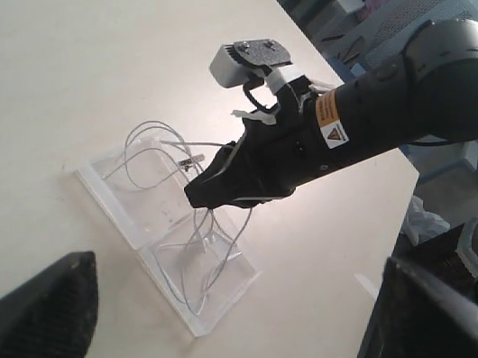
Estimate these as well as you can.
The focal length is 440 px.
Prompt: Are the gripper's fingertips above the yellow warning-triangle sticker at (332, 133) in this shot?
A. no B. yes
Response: A

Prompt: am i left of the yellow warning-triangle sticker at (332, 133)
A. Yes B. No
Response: A

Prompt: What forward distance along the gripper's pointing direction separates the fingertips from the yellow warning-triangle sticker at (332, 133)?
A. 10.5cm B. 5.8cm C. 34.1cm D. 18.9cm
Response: D

